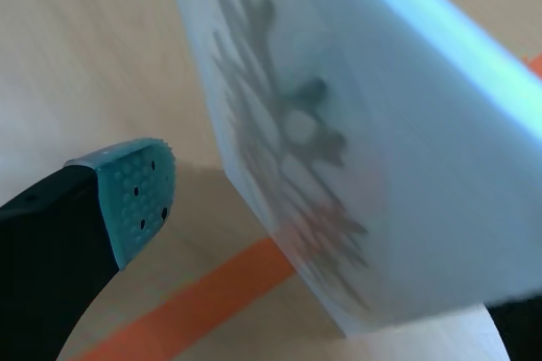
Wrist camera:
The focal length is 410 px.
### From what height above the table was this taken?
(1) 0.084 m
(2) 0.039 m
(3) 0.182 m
(3)

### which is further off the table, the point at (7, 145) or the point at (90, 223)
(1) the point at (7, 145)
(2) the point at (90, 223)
(2)

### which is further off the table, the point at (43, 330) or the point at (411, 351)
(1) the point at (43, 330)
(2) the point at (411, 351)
(1)

